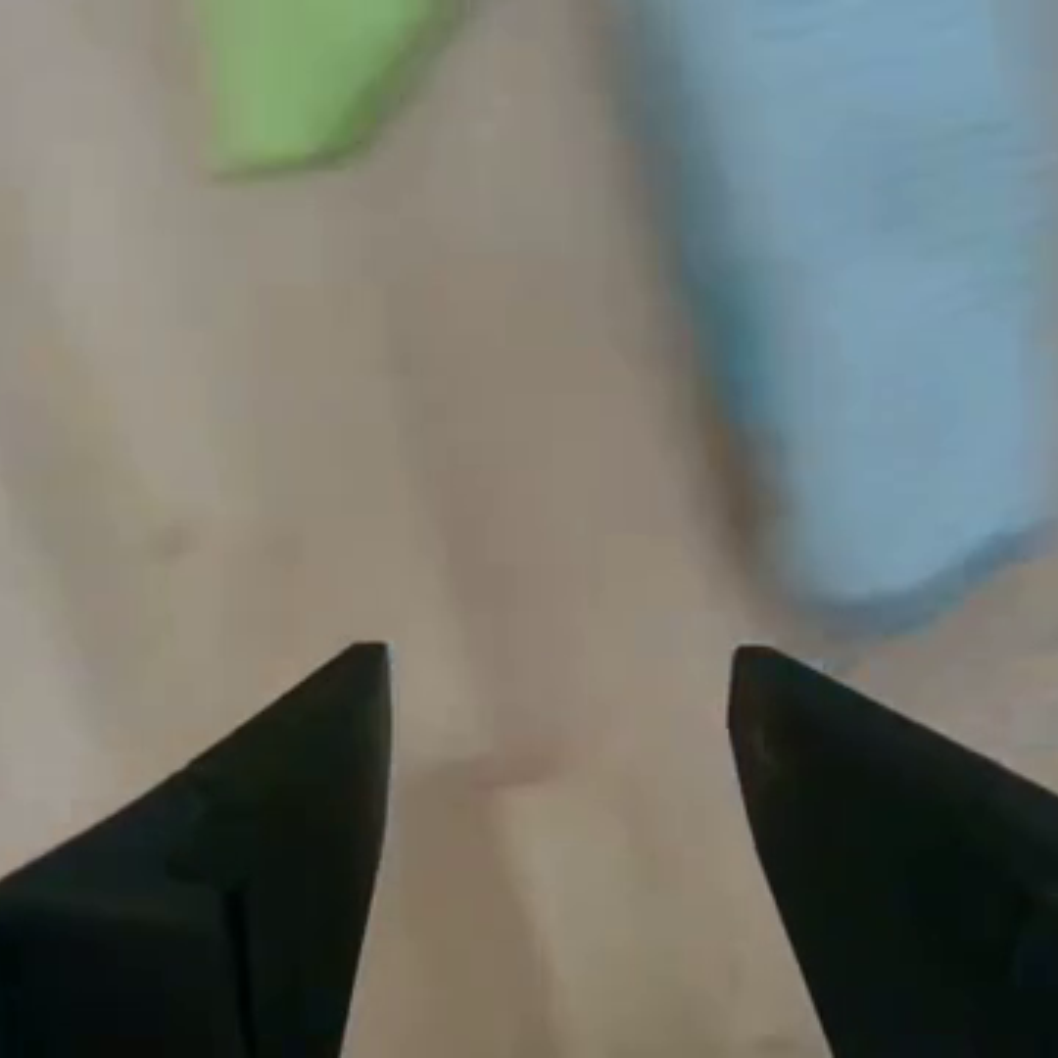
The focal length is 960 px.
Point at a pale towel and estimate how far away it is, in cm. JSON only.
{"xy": [880, 295], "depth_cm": 22.5}
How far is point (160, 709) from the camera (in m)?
0.35
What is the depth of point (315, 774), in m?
0.07
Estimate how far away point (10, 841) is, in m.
0.38
